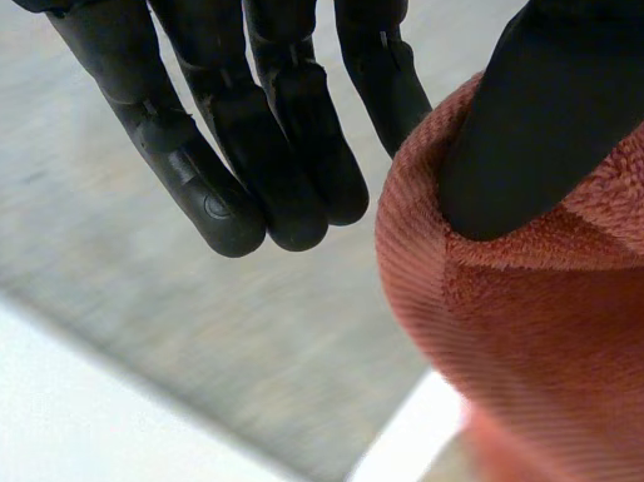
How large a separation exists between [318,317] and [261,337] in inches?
2.92

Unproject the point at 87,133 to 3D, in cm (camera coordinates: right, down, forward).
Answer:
(-24.0, -11.0, 52.0)

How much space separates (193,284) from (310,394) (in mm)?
208

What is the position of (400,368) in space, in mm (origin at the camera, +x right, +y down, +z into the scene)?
(103, 168, 635)

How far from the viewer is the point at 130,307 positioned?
0.575 metres

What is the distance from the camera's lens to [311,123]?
0.448 feet

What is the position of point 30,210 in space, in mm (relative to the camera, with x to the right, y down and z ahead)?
(-305, -31, 532)

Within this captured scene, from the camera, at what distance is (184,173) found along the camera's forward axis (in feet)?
0.394

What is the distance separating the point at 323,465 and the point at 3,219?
49.1 centimetres

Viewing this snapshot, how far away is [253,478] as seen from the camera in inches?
24.80

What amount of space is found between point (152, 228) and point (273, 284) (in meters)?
0.148

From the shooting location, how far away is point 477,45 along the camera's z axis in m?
0.571

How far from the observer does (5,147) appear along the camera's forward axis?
51.9cm

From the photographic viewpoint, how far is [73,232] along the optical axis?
0.540 meters

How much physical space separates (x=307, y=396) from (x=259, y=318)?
0.420ft

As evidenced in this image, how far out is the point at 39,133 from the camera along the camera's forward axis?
0.518 meters

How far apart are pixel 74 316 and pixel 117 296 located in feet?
0.182

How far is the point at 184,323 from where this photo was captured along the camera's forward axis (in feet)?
1.927
